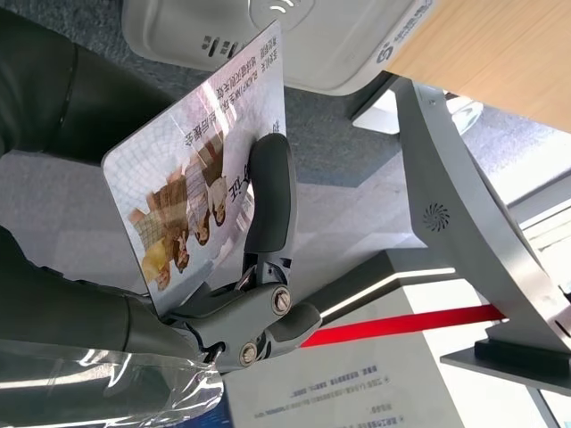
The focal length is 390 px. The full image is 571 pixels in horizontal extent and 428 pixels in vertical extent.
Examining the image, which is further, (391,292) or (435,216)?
(391,292)

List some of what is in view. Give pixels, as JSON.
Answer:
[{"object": "ID card", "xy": [198, 170]}]

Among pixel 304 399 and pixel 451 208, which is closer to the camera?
pixel 451 208

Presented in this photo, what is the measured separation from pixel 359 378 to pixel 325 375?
432 mm

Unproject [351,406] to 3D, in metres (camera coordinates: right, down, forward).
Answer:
(0.590, 1.726, 3.481)

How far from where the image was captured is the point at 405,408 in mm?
3079

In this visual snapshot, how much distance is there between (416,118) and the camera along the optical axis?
4.477 feet

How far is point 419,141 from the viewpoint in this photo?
1.348 meters

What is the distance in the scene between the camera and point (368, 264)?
3405mm

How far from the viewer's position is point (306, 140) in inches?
63.24

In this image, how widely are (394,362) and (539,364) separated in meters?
2.354

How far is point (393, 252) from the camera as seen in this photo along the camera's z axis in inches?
131.15

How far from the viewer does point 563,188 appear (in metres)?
3.150

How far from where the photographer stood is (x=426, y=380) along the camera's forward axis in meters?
2.960

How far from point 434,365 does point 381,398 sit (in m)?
0.610

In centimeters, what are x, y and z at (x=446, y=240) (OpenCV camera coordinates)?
(50.2, 8.3, 125.6)

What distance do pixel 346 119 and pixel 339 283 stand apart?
7.609 feet
